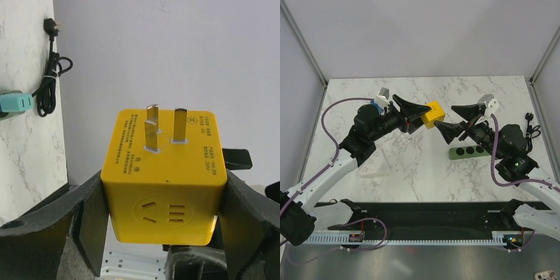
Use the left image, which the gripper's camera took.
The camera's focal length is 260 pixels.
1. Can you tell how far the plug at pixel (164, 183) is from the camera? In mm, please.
114 millimeters
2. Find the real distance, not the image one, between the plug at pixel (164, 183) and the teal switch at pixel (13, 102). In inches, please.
15.7 inches
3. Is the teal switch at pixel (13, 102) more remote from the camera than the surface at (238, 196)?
Yes
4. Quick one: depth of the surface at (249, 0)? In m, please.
0.658 meters
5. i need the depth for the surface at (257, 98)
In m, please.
0.698 meters
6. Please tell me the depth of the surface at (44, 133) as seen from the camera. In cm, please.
65.4 centimeters
